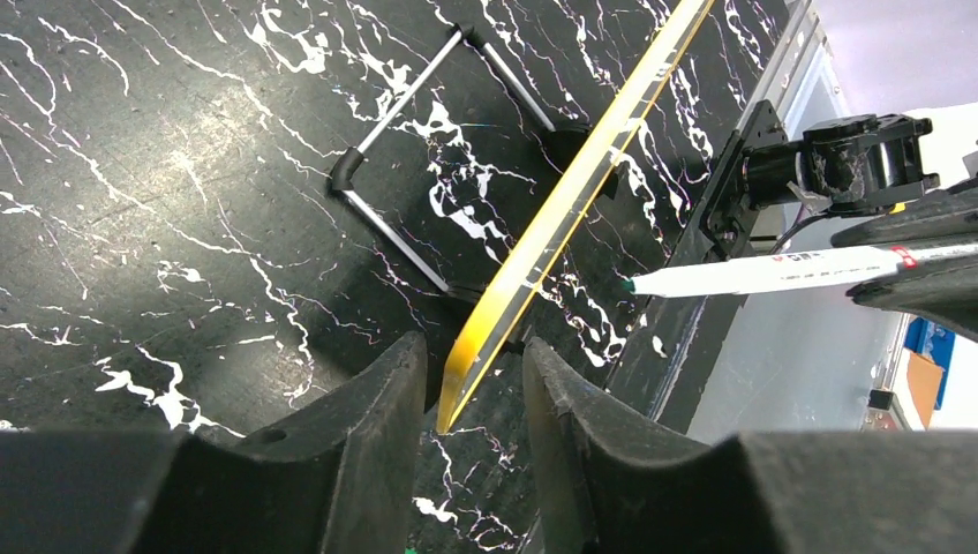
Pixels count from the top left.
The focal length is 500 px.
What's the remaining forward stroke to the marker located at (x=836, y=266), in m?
0.008 meters in the pointing direction.
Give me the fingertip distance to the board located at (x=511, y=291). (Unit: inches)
Distance is 1.6 inches.
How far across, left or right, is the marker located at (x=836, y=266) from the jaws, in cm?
It comes to 10.1 centimeters to the right.
